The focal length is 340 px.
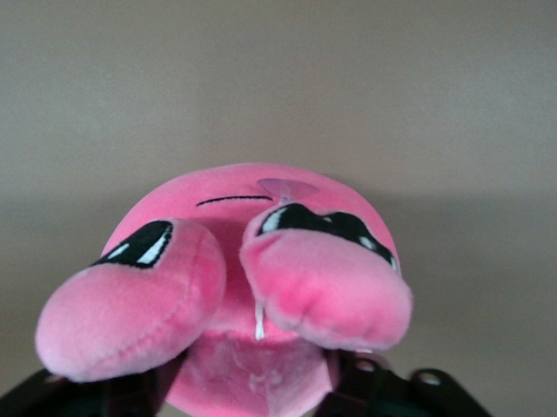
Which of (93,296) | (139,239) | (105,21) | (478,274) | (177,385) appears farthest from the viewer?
(478,274)

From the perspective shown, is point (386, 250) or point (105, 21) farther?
point (105, 21)

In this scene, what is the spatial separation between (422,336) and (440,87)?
0.20m

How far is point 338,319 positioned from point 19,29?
30.8 centimetres

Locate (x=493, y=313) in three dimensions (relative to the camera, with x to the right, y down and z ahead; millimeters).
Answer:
(178, 87, 280)

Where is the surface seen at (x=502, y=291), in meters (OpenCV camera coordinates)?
(0.185, 0.068, 0.277)

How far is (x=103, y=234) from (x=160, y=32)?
0.17m

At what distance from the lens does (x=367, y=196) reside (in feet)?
0.88

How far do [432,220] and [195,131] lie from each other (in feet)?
0.66

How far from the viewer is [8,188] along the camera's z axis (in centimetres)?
26.9

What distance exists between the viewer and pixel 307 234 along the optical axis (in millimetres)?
127

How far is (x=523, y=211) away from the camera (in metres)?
0.27

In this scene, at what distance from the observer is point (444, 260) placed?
0.27 meters

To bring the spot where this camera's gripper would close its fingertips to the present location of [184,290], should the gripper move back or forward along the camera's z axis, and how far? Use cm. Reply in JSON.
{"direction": "back", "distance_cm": 5.0}

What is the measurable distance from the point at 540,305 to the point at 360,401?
0.893 feet

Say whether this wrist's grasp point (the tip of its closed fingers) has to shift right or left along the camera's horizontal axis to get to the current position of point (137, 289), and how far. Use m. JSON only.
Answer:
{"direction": "left", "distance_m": 0.036}

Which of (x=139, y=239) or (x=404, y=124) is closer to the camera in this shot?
(x=139, y=239)

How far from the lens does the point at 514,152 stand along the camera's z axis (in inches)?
10.23

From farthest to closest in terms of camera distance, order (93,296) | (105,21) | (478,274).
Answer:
(478,274) → (105,21) → (93,296)

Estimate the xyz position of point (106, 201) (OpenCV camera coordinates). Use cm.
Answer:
(-14.0, -0.6, 27.0)

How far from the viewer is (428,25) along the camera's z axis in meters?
0.25

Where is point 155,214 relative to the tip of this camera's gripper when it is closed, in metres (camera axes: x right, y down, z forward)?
(-0.060, -0.057, 0.025)

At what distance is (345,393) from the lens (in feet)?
0.32

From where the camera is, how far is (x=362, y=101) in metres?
0.26

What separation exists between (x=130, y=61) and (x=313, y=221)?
0.21m

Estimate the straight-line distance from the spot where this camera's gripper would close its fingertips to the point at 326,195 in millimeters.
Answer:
96

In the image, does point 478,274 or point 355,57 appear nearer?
point 355,57
